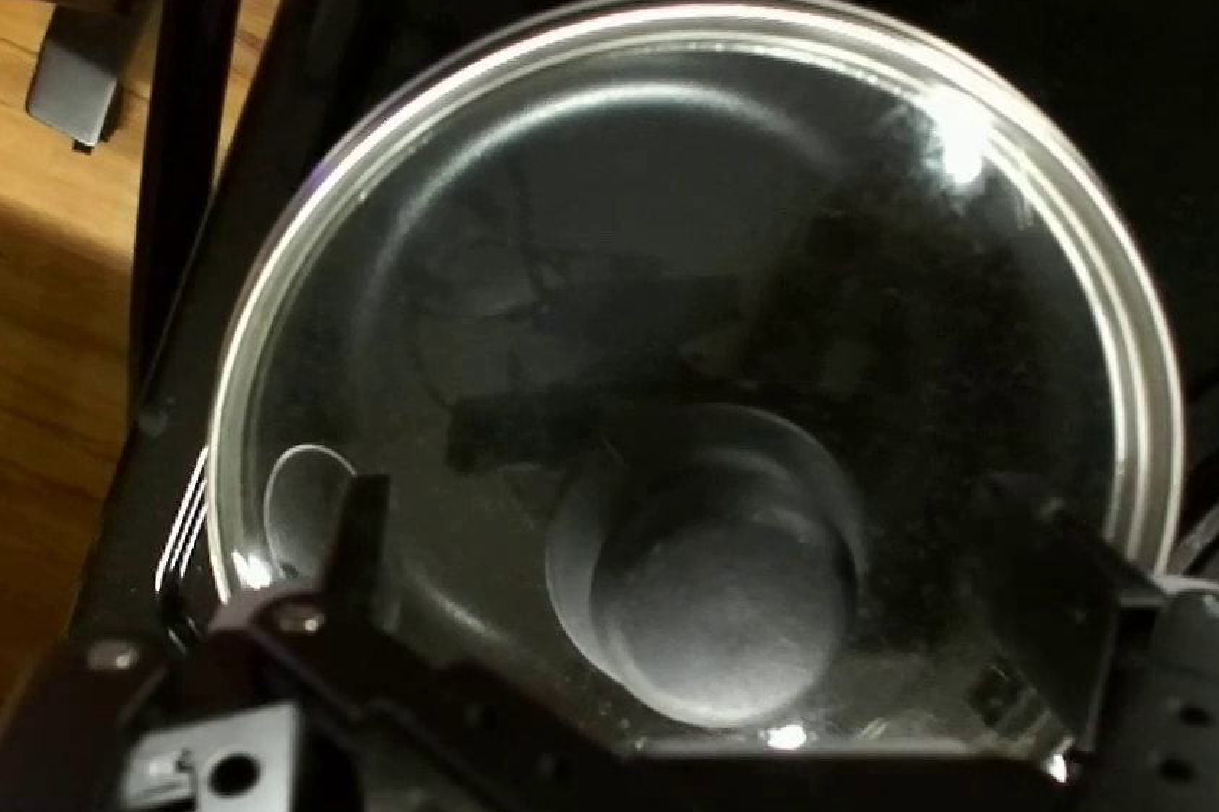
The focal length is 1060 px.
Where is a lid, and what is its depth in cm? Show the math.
Position in the image: (699, 288)
Endpoints: (224, 361), (1174, 375)
Span in pixels = sqrt((1174 - 224)^2 + (375 - 361)^2) = 950 px
Actual span ≈ 18.5 cm
Distance from the camera = focal length * actual span / span in pixels = 1060 * 18.5 / 950 = 20.6 cm
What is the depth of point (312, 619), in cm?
11.4
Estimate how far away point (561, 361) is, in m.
0.22
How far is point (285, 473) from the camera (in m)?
0.22
